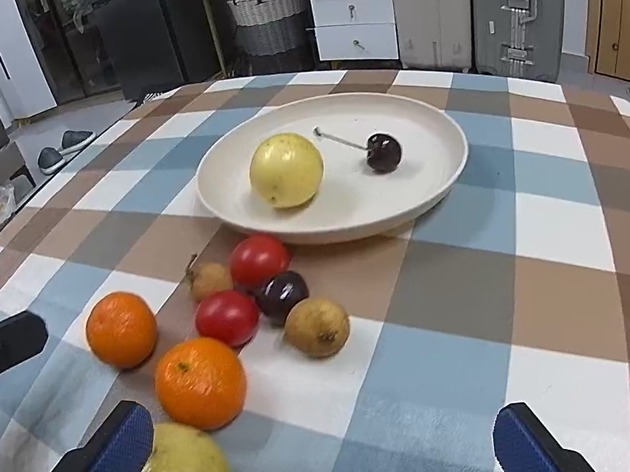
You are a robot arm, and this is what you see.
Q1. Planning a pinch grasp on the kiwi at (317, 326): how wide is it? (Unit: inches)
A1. 1.1

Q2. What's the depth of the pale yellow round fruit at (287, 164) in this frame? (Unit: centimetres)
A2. 24.5

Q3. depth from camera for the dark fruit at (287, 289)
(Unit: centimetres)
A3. 20.7

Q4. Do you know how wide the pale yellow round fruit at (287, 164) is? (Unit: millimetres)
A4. 47

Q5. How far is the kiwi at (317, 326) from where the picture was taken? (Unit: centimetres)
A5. 18.6

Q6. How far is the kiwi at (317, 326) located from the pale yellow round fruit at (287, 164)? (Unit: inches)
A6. 4.4

